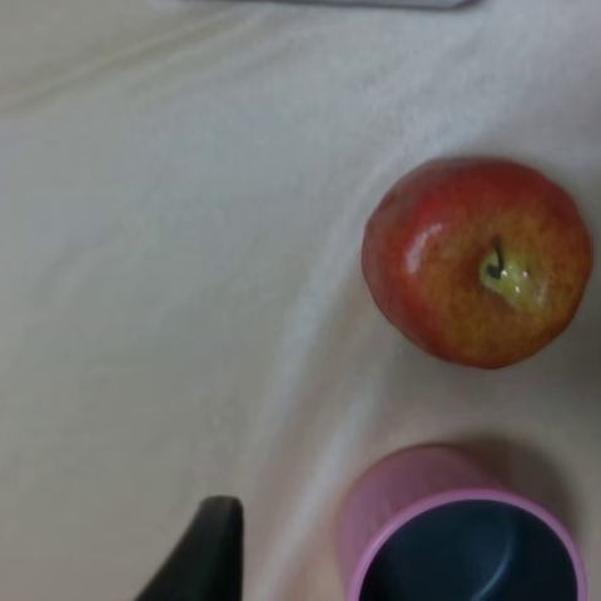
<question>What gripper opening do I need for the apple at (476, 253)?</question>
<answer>8 cm.</answer>
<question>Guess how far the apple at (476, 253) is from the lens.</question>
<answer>25 cm.</answer>
